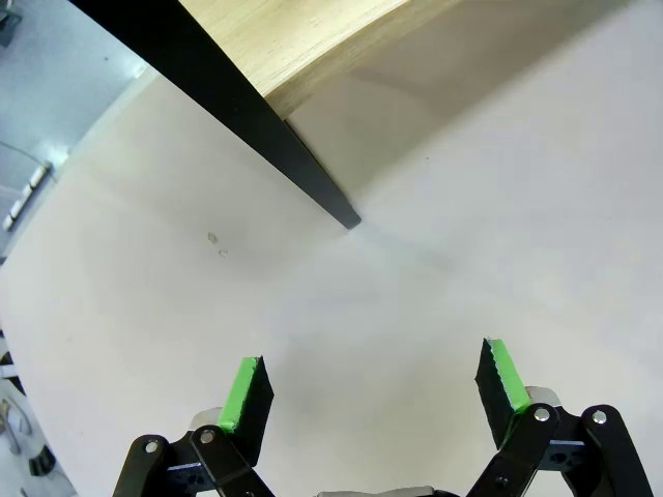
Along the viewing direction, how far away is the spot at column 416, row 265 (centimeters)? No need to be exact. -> Approximately 23 cm.
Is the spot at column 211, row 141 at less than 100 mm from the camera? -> No
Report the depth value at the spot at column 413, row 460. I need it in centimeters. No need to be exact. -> Looks like 22 cm.
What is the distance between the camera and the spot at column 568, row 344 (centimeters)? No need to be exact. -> Around 21 cm.
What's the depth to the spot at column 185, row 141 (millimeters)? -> That's 272 mm.
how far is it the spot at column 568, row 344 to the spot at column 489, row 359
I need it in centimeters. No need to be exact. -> They're about 13 cm apart.
